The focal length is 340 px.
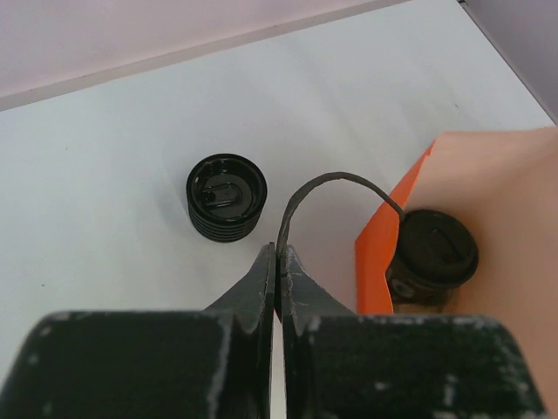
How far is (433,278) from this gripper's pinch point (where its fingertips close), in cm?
24.7

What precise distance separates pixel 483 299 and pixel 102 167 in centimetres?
48.0

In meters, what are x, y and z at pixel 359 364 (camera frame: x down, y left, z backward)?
(0.014, -0.007, -0.031)

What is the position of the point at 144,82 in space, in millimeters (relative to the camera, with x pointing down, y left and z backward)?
(-188, 200, -491)

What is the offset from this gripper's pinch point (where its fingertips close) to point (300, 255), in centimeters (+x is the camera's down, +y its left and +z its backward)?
(3.9, -2.6, -30.0)

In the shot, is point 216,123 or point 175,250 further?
point 216,123

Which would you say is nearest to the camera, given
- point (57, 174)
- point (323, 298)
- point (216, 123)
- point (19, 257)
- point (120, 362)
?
point (120, 362)

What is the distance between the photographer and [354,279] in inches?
17.78

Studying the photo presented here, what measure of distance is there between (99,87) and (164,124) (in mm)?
106

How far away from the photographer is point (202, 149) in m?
0.473

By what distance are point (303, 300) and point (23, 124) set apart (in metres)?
0.507

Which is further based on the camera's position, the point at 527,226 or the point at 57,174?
the point at 57,174

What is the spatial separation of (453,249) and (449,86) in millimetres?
386

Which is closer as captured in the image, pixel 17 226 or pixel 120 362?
pixel 120 362

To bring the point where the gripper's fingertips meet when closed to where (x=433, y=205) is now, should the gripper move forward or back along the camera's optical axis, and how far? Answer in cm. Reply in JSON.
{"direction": "forward", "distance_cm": 20.6}

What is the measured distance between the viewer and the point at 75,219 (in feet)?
1.346

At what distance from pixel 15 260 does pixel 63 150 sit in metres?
0.146

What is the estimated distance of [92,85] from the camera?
477mm

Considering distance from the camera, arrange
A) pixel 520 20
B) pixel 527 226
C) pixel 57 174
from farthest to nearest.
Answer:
pixel 520 20, pixel 57 174, pixel 527 226

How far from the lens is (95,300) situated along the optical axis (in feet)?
1.264

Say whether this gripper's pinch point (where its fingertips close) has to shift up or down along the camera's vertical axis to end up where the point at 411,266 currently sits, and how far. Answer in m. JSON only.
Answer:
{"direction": "down", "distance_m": 0.037}

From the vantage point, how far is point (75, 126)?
44.9 centimetres

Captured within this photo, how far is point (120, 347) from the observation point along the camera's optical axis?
0.032 meters

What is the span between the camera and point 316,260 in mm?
450

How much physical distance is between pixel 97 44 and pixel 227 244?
323 mm

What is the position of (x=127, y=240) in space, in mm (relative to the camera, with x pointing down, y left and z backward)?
(34, 188, -414)

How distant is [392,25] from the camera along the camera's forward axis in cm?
62.9
